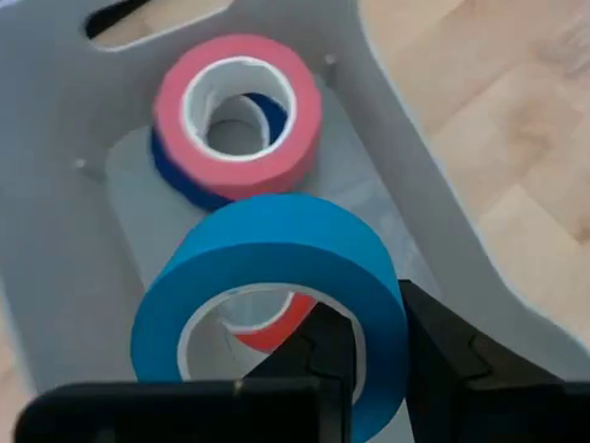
In the comparison between the red tape roll @ column 266, row 331 and the blue tape roll @ column 272, row 267, the closer to the camera is the blue tape roll.
In the real scene, the red tape roll @ column 266, row 331 and the blue tape roll @ column 272, row 267 are separated by 8 cm, point to point.
Point column 435, row 196 is at a depth of 15 cm.
The nearer to the camera, of point column 395, row 298 and point column 547, row 198, is point column 395, row 298.
The scene depth at point column 160, row 314 is 8 cm.
Looking at point column 80, row 273 and point column 405, row 420, what sits nearer the lens is point column 80, row 273.
The depth of point column 468, row 161 is 20 cm.
In the real scene, point column 80, row 273 and point column 468, row 161 are separated by 18 cm, point to point.
